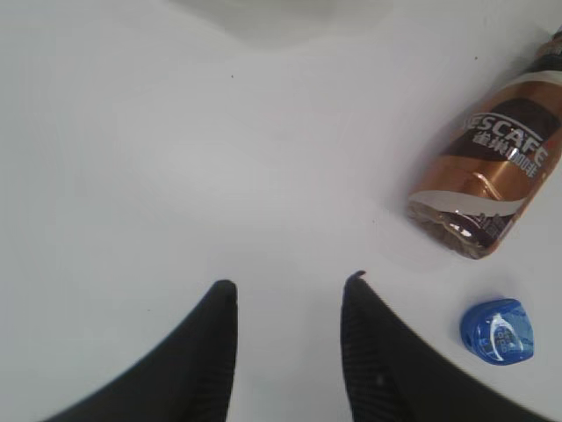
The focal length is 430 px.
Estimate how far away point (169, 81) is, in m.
0.29
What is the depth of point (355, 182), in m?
0.29
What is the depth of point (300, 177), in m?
0.29
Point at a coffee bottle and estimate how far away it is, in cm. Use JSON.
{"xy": [492, 168], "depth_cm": 23.5}
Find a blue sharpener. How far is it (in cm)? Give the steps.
Location: (498, 331)
Endpoints: (462, 340), (531, 326)
Size in the image = sqrt((531 - 462)^2 + (340 - 326)^2) = 70 px
Actual size: about 4.3 cm
Depth = focal length * actual size / size in the image = 430 * 4.3 / 70 = 26.4 cm
